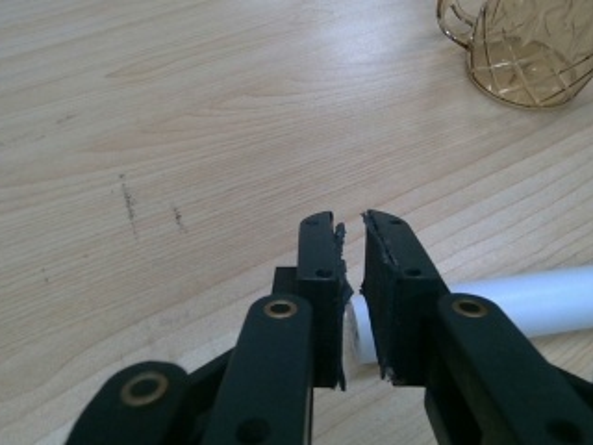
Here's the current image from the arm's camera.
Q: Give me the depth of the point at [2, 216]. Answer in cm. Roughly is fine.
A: Around 20 centimeters.
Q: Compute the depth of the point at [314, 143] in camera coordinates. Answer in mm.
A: About 220 millimeters.
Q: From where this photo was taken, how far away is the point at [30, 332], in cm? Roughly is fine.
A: I'd estimate 17 centimeters.
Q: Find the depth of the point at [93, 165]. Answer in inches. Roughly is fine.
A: That's 9 inches.
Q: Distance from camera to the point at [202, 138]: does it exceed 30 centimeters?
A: no
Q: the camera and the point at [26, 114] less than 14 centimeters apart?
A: no
